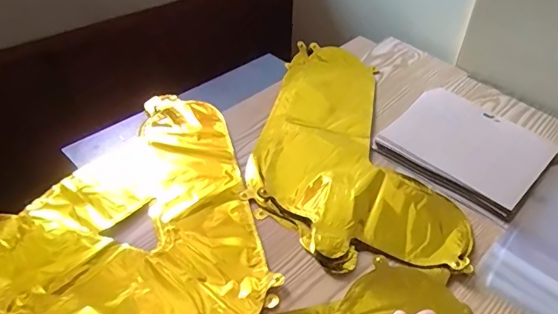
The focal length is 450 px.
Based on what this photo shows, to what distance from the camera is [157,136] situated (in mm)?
663

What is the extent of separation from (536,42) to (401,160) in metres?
0.384

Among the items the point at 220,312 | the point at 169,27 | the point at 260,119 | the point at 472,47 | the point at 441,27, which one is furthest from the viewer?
the point at 441,27

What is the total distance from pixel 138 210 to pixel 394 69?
1.648 feet

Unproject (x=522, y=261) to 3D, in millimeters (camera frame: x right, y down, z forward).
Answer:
(274, 118, 503)

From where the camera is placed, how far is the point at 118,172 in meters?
0.678

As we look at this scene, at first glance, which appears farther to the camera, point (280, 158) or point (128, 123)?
point (128, 123)

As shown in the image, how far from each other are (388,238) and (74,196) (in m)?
0.373

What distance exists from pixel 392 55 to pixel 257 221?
18.19 inches

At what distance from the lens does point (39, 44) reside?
970 millimetres

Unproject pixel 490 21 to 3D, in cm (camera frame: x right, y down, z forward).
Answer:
(37.3, -23.8, 77.6)

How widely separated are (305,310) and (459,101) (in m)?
0.433

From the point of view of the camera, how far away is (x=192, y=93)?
78.9cm

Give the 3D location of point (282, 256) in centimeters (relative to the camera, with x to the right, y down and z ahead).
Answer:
(0.4, 10.9, 50.3)

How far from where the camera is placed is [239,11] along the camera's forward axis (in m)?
1.051

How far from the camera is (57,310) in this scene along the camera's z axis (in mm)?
452

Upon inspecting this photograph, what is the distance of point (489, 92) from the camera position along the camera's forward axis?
758mm

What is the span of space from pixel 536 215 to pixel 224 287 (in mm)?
381

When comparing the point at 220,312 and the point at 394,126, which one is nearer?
the point at 220,312

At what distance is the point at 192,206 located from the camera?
0.547m

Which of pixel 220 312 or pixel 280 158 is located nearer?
pixel 220 312

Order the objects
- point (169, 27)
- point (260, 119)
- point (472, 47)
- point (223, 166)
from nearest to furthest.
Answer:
1. point (223, 166)
2. point (260, 119)
3. point (472, 47)
4. point (169, 27)

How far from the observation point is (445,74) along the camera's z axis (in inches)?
31.25
